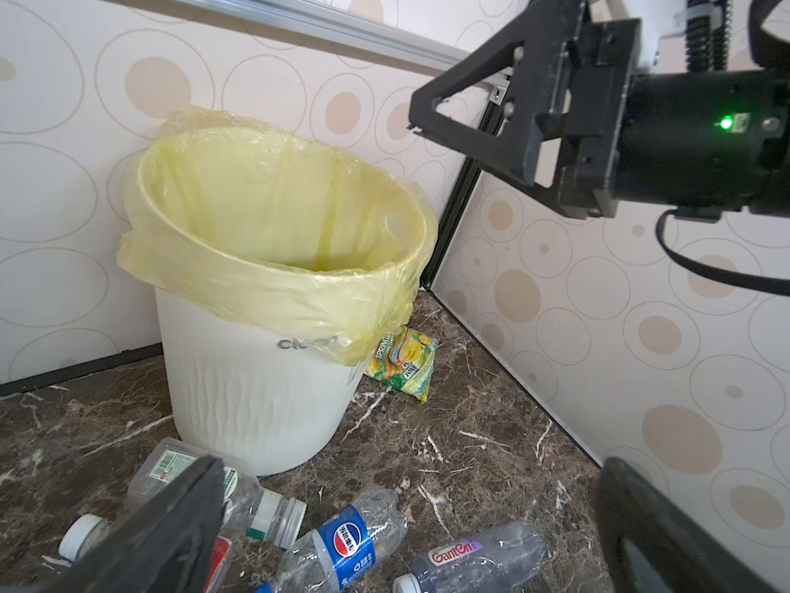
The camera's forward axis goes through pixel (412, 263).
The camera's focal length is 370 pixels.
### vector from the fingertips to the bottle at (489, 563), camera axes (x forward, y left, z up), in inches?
(11.8, -3.4, -9.5)

